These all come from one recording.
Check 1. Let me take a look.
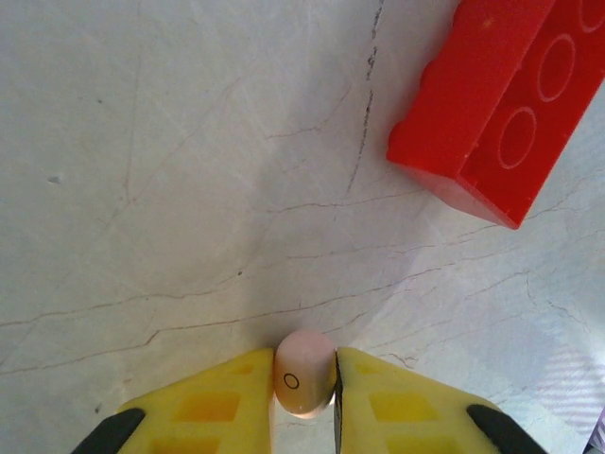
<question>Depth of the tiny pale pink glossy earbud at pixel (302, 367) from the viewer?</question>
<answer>3.3 in</answer>
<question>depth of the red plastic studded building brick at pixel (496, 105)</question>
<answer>3.0 in</answer>
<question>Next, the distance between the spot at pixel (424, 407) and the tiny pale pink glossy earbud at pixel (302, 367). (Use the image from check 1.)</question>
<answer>1.1 in</answer>
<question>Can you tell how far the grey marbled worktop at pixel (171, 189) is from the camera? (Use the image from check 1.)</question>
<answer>2.6 in</answer>
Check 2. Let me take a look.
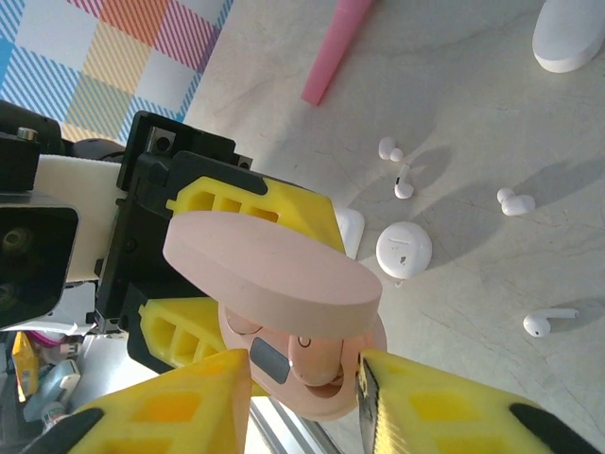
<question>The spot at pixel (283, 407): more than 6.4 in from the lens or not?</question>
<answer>Yes</answer>
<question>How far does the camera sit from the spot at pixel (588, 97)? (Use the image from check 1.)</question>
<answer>3.2 in</answer>
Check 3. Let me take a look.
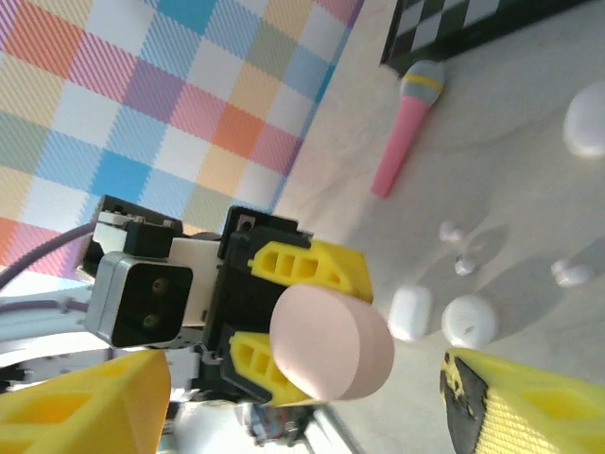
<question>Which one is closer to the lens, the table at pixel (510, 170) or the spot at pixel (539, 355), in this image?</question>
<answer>The spot at pixel (539, 355)</answer>
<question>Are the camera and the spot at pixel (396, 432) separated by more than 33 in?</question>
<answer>No</answer>
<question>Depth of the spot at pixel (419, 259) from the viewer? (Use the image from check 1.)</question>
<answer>4.4 in</answer>
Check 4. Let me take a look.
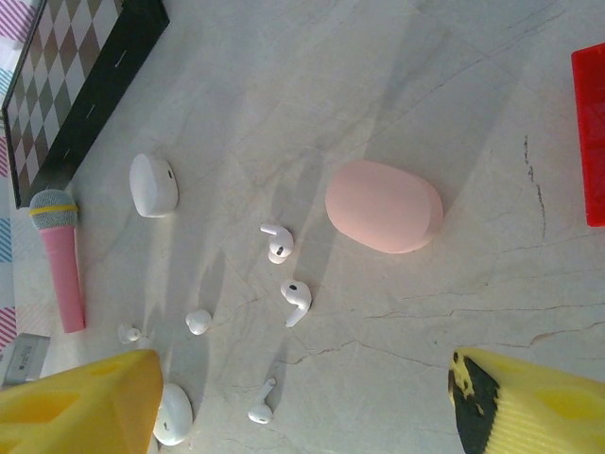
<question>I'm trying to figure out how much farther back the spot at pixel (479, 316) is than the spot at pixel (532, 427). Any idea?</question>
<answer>4.5 in</answer>
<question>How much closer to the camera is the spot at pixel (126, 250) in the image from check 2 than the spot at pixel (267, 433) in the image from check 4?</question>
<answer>4.5 in</answer>
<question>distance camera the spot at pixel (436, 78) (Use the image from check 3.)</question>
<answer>17.6 in</answer>
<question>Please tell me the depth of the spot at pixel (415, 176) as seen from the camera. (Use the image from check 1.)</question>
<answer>3.5 in</answer>
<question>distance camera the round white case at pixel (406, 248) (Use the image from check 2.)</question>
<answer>12.3 in</answer>
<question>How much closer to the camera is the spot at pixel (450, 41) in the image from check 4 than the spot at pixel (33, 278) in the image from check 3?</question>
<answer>18.3 in</answer>
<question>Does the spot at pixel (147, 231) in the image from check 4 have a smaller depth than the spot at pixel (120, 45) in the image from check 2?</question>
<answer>Yes</answer>
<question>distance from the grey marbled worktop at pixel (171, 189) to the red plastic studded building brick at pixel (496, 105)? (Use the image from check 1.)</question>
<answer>2.6 in</answer>
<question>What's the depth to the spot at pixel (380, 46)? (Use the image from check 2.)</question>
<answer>15.5 in</answer>
